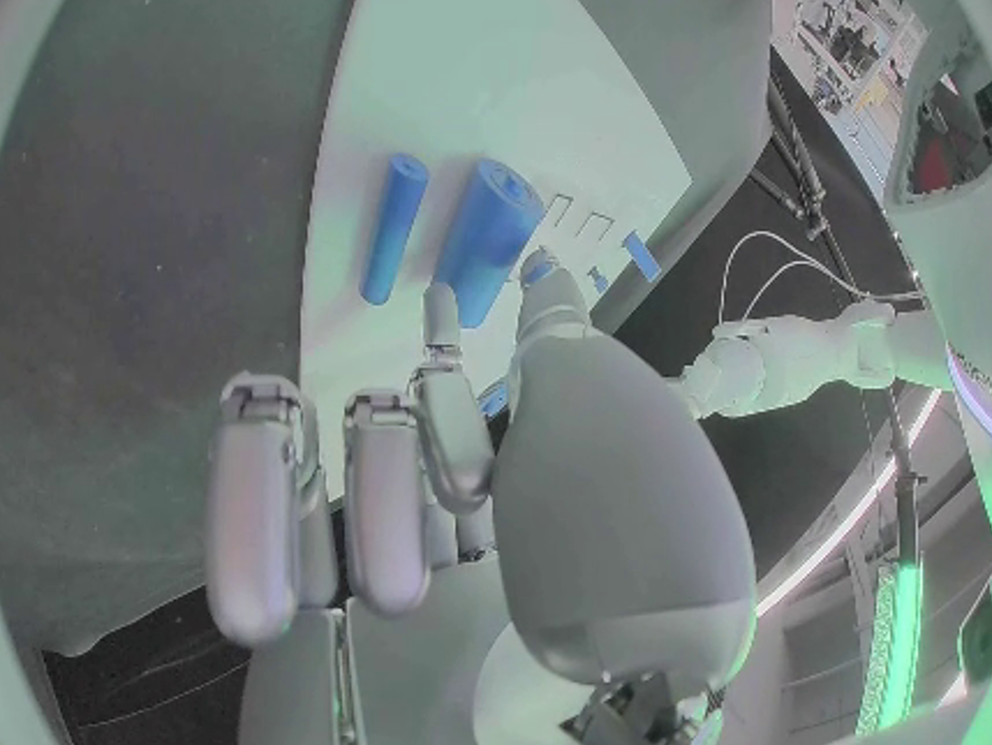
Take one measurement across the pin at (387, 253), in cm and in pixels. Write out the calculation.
Real size ≈ 5.1 cm
Opposite edges: (375, 305), (411, 159)
Apparent size = √((411 - 375)² + (305 - 159)²) = 150 px
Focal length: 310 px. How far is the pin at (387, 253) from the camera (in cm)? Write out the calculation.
Depth = focal length · real size / apparent size = 310 · 5.1 / 150 = 10.5 cm
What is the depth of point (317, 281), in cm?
11.1
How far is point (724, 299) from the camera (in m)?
0.630
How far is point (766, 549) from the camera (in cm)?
76.5
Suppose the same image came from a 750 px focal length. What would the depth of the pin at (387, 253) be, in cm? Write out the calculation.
Depth = focal length · real size / apparent size = 750 · 5.1 / 150 = 25.5 cm
